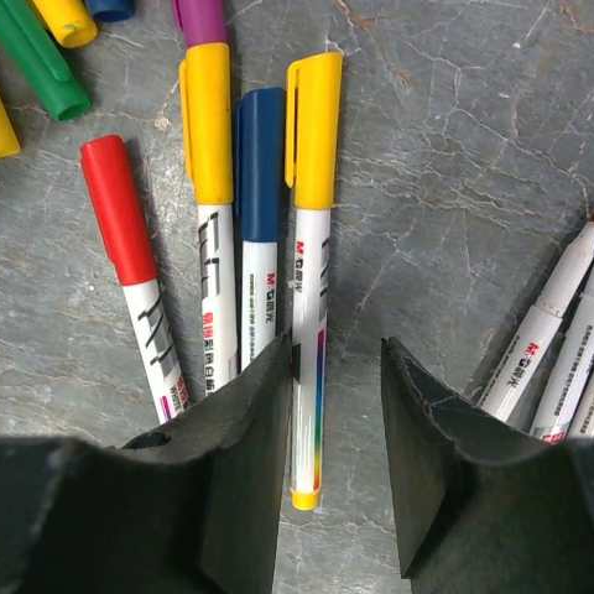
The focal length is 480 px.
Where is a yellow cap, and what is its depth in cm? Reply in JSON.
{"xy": [312, 77], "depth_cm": 12.5}
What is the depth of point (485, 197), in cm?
14.4
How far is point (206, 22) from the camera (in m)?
0.12
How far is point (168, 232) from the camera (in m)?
0.15
